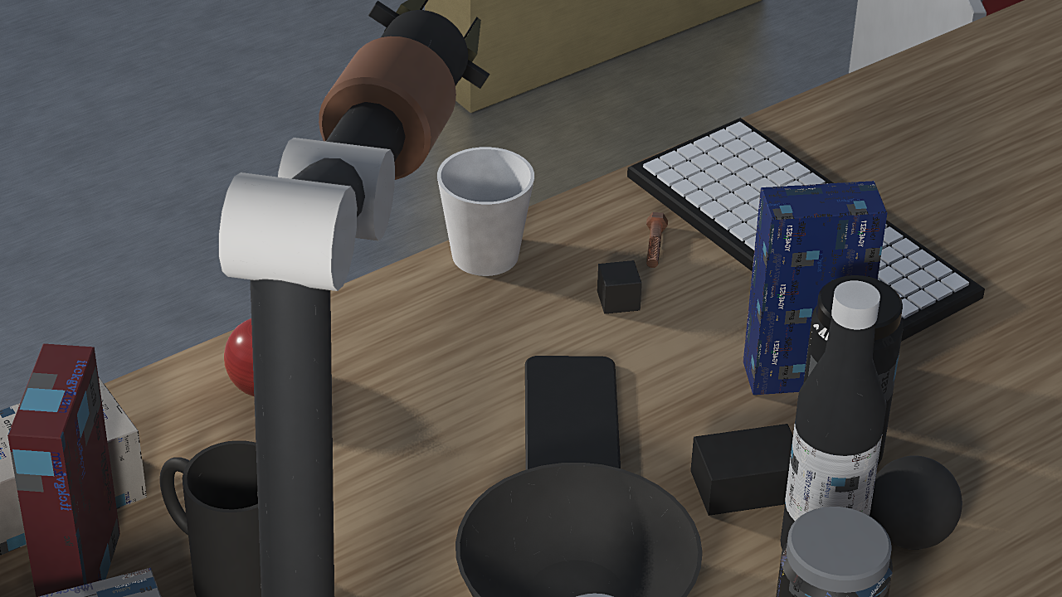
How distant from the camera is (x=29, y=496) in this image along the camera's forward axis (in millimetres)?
1466

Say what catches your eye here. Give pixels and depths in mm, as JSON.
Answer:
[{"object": "box", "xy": [800, 266], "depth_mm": 1664}, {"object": "bottle", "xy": [839, 414], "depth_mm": 1504}]

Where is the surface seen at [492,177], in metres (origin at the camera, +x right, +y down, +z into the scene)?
(-0.032, -0.100, 1.861)

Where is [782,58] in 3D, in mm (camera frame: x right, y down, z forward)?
(396, -377, 3535)

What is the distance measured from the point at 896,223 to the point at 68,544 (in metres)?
0.78

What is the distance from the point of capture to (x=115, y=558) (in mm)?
1594

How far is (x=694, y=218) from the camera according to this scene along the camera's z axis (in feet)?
6.23

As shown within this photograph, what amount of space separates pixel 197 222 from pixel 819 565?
190.2 centimetres

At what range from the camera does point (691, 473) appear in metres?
1.67

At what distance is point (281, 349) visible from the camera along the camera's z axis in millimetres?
1141

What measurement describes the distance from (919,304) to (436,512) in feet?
1.45

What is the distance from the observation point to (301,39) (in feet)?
11.66

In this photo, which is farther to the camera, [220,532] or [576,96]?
[576,96]

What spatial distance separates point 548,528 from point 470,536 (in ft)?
0.23

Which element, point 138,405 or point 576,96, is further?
point 576,96

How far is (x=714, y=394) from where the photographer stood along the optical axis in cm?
174.2

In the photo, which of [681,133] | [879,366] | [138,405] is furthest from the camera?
[681,133]

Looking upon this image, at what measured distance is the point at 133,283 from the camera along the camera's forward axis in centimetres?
307.0
